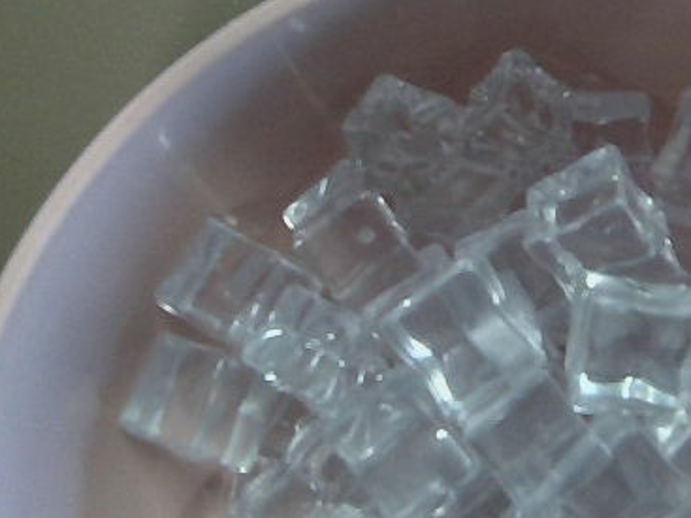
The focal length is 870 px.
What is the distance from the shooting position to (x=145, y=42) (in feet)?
0.770

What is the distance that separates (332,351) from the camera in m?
0.178

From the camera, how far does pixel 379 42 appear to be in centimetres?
15.7

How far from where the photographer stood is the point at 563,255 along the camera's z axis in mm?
172

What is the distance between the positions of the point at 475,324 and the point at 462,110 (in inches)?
1.78

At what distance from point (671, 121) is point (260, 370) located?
100 millimetres

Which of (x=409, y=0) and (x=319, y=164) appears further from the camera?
(x=319, y=164)

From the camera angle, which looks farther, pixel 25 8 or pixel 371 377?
pixel 25 8

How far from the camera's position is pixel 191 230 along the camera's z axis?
0.181 m

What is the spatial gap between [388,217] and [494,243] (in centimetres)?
2.4

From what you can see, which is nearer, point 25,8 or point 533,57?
point 533,57

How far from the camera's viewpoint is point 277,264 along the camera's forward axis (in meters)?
0.184

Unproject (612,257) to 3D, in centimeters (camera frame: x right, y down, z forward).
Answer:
(5.4, 0.0, 17.1)

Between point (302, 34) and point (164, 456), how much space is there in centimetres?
9.9

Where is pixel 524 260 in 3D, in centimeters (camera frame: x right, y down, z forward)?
(3.6, 0.0, 17.5)

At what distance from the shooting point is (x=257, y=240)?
0.189m

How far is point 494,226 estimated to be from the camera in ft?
0.594

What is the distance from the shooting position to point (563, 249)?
0.173 m

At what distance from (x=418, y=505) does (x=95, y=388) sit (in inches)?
2.62

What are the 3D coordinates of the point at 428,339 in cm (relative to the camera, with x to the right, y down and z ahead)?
(1.6, 1.6, 17.2)

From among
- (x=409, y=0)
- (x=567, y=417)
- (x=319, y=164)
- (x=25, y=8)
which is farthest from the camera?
(x=25, y=8)

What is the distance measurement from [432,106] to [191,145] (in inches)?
2.09

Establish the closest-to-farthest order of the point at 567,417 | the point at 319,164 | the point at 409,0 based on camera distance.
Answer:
1. the point at 409,0
2. the point at 567,417
3. the point at 319,164
